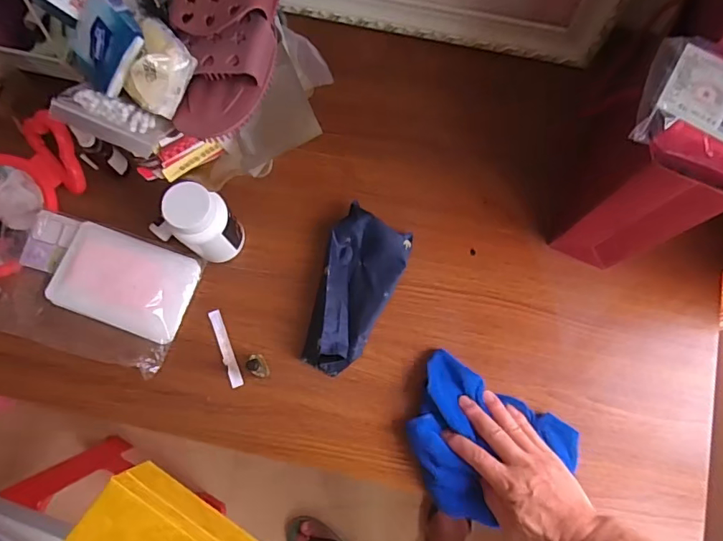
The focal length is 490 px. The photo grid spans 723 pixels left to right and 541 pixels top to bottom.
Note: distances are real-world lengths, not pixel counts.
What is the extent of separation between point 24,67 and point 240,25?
1.161 feet

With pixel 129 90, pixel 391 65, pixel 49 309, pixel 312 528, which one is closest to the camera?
pixel 129 90

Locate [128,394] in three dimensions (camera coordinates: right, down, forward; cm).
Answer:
(-26.1, 13.9, 54.3)

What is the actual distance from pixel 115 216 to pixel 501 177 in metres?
0.454

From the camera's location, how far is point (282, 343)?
55.2cm

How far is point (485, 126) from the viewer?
584mm

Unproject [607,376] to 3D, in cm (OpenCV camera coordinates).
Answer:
(26.8, 11.6, 54.0)

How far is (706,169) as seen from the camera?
1.218ft

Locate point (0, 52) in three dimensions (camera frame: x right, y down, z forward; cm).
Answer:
(-39.8, -24.0, 54.7)

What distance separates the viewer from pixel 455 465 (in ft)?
1.618

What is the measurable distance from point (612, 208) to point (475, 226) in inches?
6.14

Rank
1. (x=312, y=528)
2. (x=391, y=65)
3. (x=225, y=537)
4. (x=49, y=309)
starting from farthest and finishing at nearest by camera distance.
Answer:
(x=312, y=528) → (x=391, y=65) → (x=49, y=309) → (x=225, y=537)

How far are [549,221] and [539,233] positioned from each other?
0.018 metres

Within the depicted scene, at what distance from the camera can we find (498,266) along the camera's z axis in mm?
567

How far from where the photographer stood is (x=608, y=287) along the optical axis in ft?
1.833

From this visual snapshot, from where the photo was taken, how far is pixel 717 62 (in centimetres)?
37.2

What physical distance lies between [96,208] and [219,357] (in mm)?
235

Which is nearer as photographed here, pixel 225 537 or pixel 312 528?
pixel 225 537

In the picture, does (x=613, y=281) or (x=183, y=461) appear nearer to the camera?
(x=613, y=281)

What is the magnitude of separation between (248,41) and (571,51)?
0.409m

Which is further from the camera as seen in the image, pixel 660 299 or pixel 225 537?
pixel 660 299

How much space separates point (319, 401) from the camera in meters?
0.534

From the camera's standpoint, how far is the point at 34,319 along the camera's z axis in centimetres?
54.6
